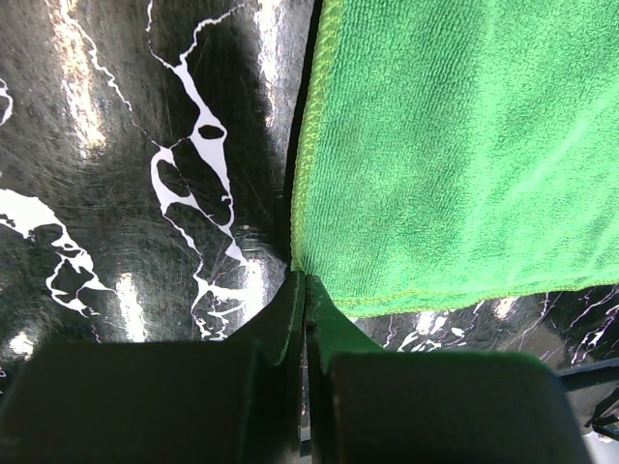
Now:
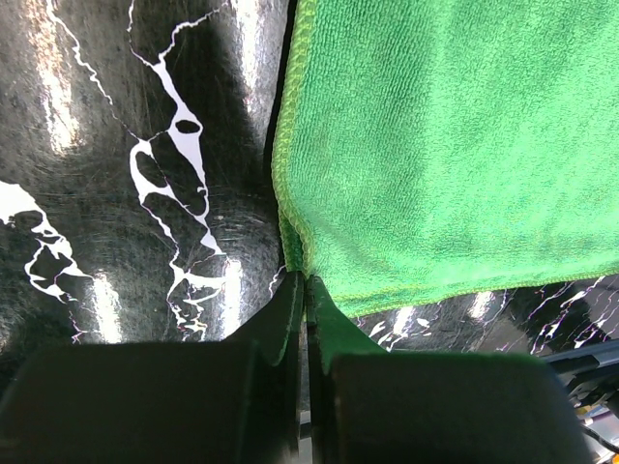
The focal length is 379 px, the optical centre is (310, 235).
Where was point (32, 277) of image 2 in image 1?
[53, 292]
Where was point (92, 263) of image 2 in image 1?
[113, 276]
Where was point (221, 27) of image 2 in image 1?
[245, 23]
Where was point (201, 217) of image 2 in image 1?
[226, 227]
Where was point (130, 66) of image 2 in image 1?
[149, 69]
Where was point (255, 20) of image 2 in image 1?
[283, 14]
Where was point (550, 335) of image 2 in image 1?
[593, 344]
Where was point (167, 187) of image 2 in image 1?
[190, 196]
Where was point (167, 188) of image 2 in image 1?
[190, 197]
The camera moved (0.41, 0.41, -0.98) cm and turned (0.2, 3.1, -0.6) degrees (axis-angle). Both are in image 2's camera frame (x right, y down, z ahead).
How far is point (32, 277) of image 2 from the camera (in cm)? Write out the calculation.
In image 1: (53, 292)
Lens distortion: small
Without the rotation = (53, 292) rotated by (-0.2, -3.1, 0.6) degrees = (21, 293)
Disparity in y = 293 - 277 = 16 px
Pixels from centre = 293 - 235 = 58 px
Depth = (focal length × move down - pixels from centre × move ahead) / disparity = (379 × 0.41 - 58 × (-0.98)) / 16 = (155.39 - (-56.84)) / 16 = 212.23 / 16 = 13.3 cm
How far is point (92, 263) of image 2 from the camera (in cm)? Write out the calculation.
In image 1: (113, 276)
Lens distortion: small
Without the rotation = (113, 276) rotated by (-0.2, -3.1, 0.6) degrees = (86, 276)
Disparity in y = 276 - 263 = 13 px
Pixels from centre = 276 - 235 = 41 px
Depth = (focal length × move down - pixels from centre × move ahead) / disparity = (379 × 0.41 - 41 × (-0.98)) / 13 = (155.39 - (-40.18)) / 13 = 195.57 / 13 = 15.0 cm
